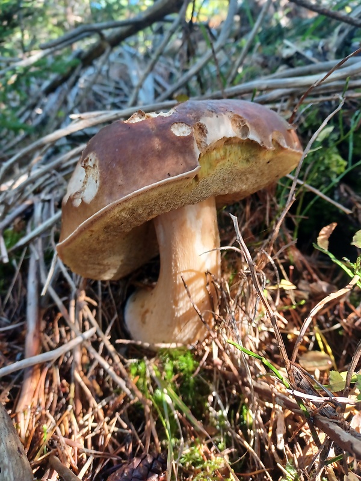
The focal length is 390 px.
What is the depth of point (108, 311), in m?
0.322
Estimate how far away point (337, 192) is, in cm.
32.3
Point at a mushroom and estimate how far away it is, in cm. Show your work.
Position in the image: (168, 202)
Edges: (116, 278), (240, 101)
Apparent size = √((240 - 116)² + (278 - 101)²) = 216 px
Physical size ≈ 12.4 cm
Depth = focal length · physical size / apparent size = 390 · 12.4 / 216 = 22.4 cm
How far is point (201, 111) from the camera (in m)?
0.206
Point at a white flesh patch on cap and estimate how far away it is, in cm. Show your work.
Position in the image: (84, 181)
Edges: (74, 206), (94, 154)
Apparent size = √((94 - 74)² + (206 - 154)²) = 56 px
Physical size ≈ 3.1 cm
Depth = focal length · physical size / apparent size = 390 · 3.1 / 56 = 21.6 cm
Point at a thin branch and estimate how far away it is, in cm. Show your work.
Position in the image: (320, 194)
Edges: (287, 174), (351, 213)
Apparent size = √((351 - 287)² + (213 - 174)²) = 75 px
Physical size ≈ 5.5 cm
Depth = focal length · physical size / apparent size = 390 · 5.5 / 75 = 28.6 cm
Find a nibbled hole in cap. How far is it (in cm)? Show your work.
Position in the image: (201, 136)
Edges: (199, 122), (202, 151)
Apparent size = √((202 - 199)² + (151 - 122)²) = 29 px
Physical size ≈ 1.5 cm
Depth = focal length · physical size / apparent size = 390 · 1.5 / 29 = 20.2 cm
